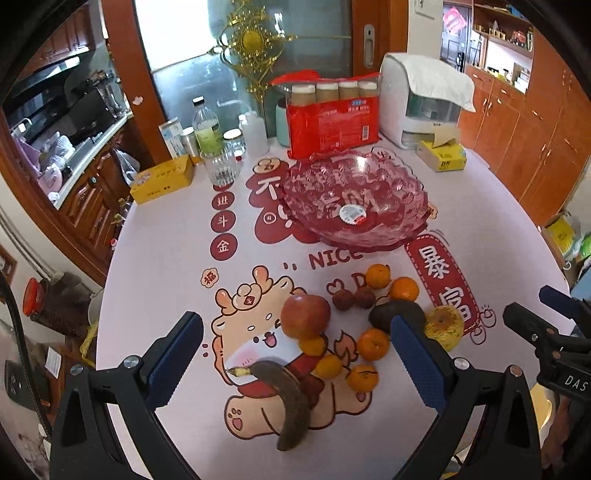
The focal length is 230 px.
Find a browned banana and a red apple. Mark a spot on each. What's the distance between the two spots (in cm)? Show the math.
Browned banana: pixel (267, 370), depth ≈ 26.4 cm
Red apple: pixel (304, 314), depth ≈ 27.3 cm
Difference in the image plane ≈ 9.1 cm
Depth difference = 27.3 - 26.4 = 0.9 cm
Total distance = √(difference in the image plane² + depth difference²) = √(9.1² + 0.9²) = 9.1 cm
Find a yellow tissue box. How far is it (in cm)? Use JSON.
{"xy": [171, 175], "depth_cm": 51.0}
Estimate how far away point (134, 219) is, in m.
0.497
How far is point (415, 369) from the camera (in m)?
0.078
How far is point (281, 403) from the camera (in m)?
0.256
